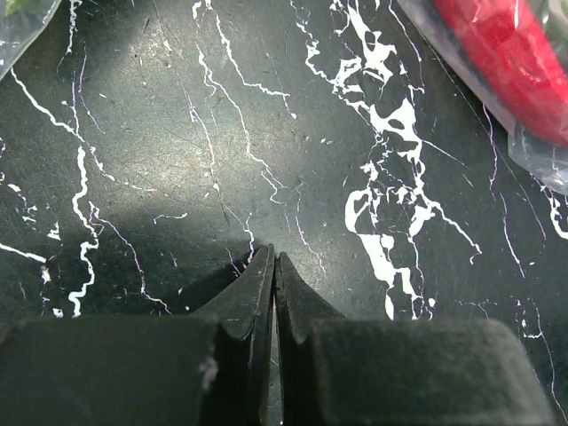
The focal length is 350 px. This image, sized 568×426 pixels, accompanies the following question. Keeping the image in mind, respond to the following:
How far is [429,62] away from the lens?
0.182 meters

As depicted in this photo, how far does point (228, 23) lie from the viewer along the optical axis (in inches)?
5.74

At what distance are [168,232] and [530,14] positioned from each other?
195mm

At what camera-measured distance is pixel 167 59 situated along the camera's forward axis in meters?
0.137

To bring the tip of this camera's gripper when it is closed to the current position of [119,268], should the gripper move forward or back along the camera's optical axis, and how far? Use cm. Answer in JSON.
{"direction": "back", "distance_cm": 1.8}

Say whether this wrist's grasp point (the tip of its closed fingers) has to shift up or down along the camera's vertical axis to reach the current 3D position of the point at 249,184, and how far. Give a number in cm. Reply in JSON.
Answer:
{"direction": "up", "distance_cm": 3.2}

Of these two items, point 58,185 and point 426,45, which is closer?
point 58,185

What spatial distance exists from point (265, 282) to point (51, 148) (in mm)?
91

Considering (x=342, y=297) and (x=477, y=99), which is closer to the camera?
(x=342, y=297)

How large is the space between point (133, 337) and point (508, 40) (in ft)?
0.690

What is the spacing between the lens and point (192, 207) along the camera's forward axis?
14.0 cm

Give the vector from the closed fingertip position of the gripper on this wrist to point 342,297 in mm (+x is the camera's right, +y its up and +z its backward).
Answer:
(32, -20, -14)

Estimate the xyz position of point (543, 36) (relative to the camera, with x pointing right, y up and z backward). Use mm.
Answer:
(129, 87, -167)

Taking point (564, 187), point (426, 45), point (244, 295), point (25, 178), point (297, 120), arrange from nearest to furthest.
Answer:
point (244, 295)
point (25, 178)
point (297, 120)
point (426, 45)
point (564, 187)

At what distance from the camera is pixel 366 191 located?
0.553 feet

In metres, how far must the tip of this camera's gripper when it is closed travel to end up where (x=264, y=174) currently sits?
0.037

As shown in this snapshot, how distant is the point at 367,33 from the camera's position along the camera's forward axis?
0.169m

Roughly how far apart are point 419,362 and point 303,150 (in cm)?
13.3

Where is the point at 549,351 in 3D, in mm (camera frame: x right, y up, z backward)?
(169, -84, -213)

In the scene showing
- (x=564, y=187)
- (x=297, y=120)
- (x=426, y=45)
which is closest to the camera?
(x=297, y=120)

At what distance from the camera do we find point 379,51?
0.562ft

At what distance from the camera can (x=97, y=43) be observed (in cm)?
12.9

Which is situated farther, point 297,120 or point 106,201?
point 297,120

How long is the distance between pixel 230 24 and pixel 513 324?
0.223m

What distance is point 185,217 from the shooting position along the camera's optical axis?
0.139 meters

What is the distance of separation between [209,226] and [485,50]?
16.5 centimetres

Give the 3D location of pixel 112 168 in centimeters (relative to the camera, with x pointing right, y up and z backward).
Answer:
(-6.2, 1.8, -13.0)
